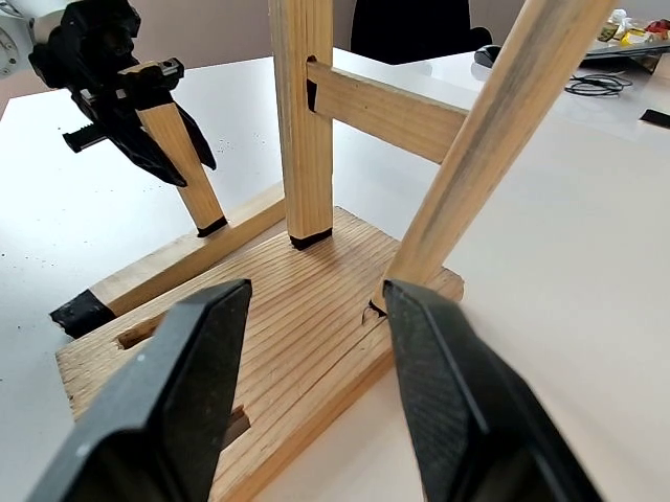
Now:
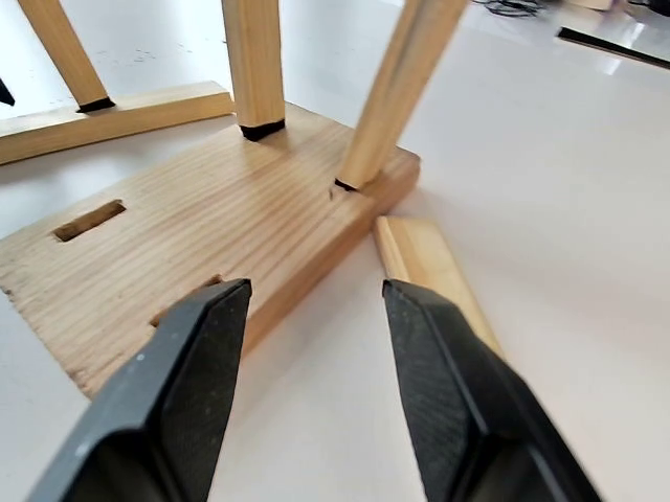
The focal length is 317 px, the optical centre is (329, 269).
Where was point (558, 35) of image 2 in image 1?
[642, 118]
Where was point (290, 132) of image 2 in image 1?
[335, 241]
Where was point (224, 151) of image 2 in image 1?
[272, 259]
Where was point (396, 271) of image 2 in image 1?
hidden
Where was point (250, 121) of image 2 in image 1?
[298, 233]
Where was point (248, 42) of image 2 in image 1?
[303, 173]
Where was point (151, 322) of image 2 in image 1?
hidden
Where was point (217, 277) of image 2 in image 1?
[241, 410]
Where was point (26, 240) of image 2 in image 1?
[95, 342]
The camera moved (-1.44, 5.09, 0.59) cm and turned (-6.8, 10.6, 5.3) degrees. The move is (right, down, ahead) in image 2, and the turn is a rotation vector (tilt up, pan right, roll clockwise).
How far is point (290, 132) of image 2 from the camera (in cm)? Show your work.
Same point in image 1: (335, 241)
Lens distortion: small
Corrected for the turn = (335, 241) rotated by (6.8, -10.6, -5.3) degrees = (271, 204)
Parallax in y = 204 − 132 = 72 px
Pixels from centre = 204 − 269 = -65 px
Depth = (focal length × move down − pixels from centre × move ahead) ÷ parallax = (317 × 5.09 − (-65) × 0.59) ÷ 72 = (1613.53 − (-38.35)) ÷ 72 = 1651.88 ÷ 72 = 22.9 cm
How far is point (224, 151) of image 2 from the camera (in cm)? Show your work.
Same point in image 1: (272, 259)
Lens distortion: small
Corrected for the turn = (272, 259) rotated by (6.8, -10.6, -5.3) degrees = (205, 228)
Parallax in y = 228 − 151 = 77 px
Pixels from centre = 228 − 269 = -41 px
Depth = (focal length × move down − pixels from centre × move ahead) ÷ parallax = (317 × 5.09 − (-41) × 0.59) ÷ 77 = (1613.53 − (-24.19)) ÷ 77 = 1637.72 ÷ 77 = 21.3 cm
